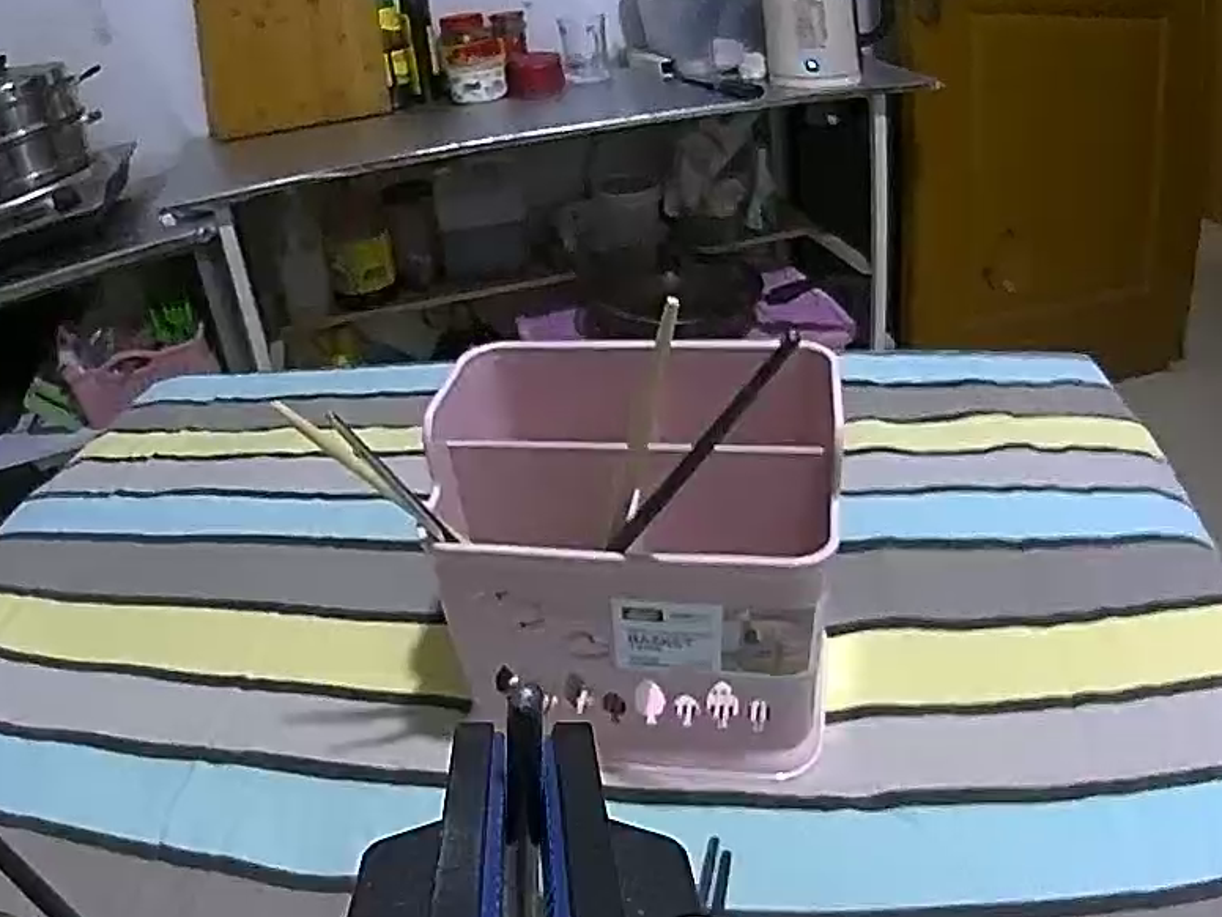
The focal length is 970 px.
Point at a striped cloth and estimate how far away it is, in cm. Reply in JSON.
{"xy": [1073, 793], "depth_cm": 31.6}
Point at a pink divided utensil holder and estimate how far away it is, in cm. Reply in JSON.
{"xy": [688, 645], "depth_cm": 33.6}
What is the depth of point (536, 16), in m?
1.59
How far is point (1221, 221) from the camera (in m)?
2.56
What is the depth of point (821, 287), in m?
1.62
